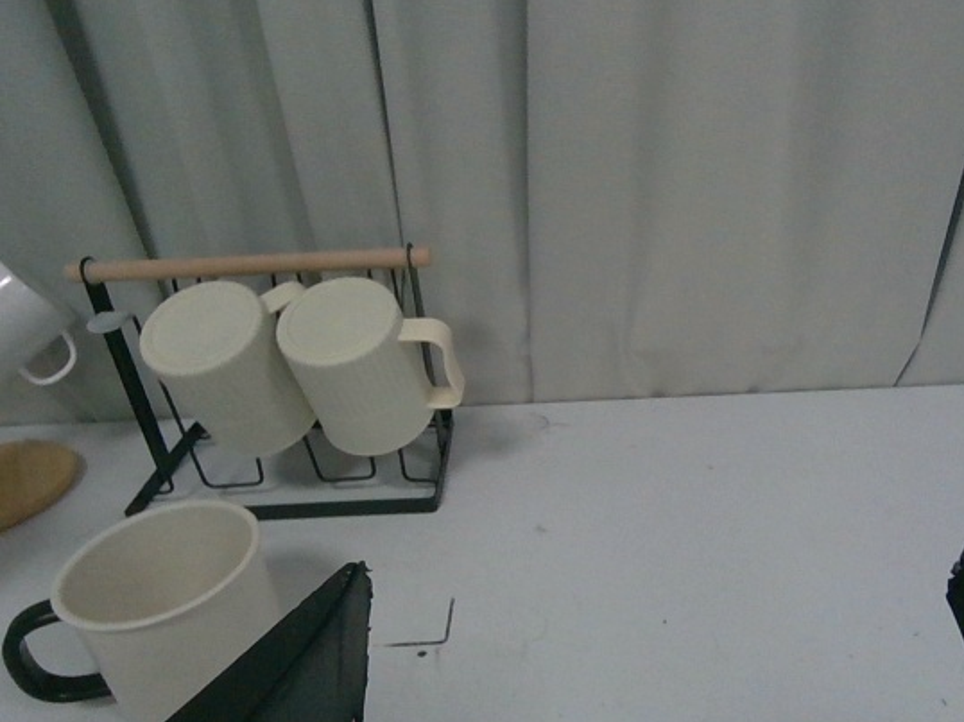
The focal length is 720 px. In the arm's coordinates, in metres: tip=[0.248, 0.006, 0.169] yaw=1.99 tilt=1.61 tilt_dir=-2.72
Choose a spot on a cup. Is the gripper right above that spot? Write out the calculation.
Cup: at (172, 626)
Spot straight below the gripper: below the image
Offset right in the image ~ -0.202 m
Offset up in the image ~ 0.166 m
Image right, in the arm's axes = (cos(yaw), sin(yaw)) = (cos(1.99), sin(1.99)) = (-0.407, 0.913)
Image up, in the arm's axes = (-sin(yaw), cos(yaw)) = (-0.913, -0.407)
Move = offset right * image right + offset up * image up = -0.202 * (-0.407, 0.913) + 0.166 * (-0.913, -0.407) = (-0.069, -0.252) m
New position = tip + move = (0.248, 0.006) + (-0.069, -0.252) = (0.179, -0.246) m
Distance to move = sqrt((-0.069)**2 + (-0.252)**2) = 0.261 m
Lined up (within 0.02 m)? 0.261 >= 0.02, so no
